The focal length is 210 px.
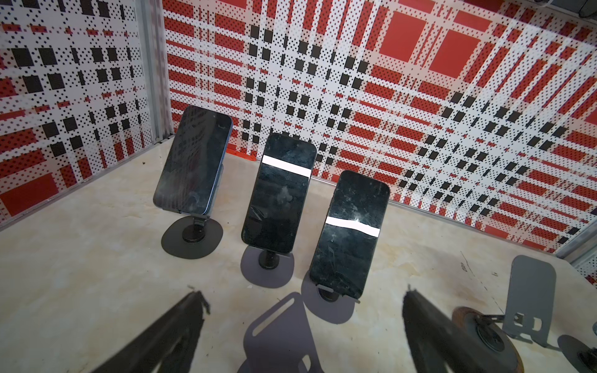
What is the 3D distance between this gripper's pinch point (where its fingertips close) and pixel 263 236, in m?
0.194

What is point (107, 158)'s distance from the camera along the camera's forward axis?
0.468 metres

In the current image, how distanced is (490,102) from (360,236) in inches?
18.61

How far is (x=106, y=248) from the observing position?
0.286m

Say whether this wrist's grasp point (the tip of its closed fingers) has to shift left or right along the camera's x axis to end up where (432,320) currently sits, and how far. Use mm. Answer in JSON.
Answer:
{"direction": "right", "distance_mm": 46}

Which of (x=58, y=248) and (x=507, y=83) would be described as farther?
(x=507, y=83)

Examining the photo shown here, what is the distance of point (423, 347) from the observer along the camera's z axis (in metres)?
0.080

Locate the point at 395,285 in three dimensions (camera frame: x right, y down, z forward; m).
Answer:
(0.160, 0.163, 0.363)

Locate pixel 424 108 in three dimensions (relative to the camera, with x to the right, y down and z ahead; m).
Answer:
(0.291, -0.172, 0.504)

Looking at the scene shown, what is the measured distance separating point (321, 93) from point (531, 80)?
0.444 meters

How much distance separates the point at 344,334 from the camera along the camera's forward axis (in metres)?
0.279

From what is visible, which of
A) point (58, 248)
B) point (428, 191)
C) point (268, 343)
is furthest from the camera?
point (428, 191)

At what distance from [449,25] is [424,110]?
0.157 metres

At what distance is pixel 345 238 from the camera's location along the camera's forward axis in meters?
0.273

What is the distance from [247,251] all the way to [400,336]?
0.823 feet

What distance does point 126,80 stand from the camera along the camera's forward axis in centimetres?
45.9

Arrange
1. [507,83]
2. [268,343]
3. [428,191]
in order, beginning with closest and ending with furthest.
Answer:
1. [268,343]
2. [507,83]
3. [428,191]

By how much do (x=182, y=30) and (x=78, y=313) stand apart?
0.523 meters

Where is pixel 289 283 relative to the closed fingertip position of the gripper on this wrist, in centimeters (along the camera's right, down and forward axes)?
(-1.9, 8.9, 22.1)

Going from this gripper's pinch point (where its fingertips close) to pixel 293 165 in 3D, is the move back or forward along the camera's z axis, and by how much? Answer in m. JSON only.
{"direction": "forward", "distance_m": 0.196}

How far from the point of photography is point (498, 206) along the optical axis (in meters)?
0.599

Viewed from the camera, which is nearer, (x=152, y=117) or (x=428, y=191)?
(x=152, y=117)

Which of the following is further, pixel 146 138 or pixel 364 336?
pixel 146 138

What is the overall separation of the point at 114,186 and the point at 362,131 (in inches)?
21.33

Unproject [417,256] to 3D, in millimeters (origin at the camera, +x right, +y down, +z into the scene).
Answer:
(237, 140, 435)

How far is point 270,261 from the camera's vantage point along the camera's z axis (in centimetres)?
33.0

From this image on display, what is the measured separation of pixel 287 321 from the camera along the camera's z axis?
0.177m
